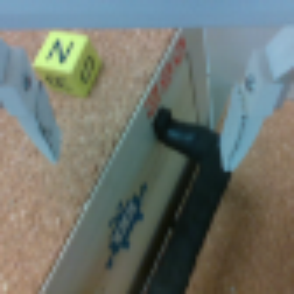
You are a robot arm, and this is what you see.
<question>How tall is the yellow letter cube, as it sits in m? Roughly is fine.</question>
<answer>0.03 m</answer>
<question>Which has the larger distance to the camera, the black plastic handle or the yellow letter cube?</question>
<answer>the black plastic handle</answer>
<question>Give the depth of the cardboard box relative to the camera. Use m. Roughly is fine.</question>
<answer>0.34 m</answer>
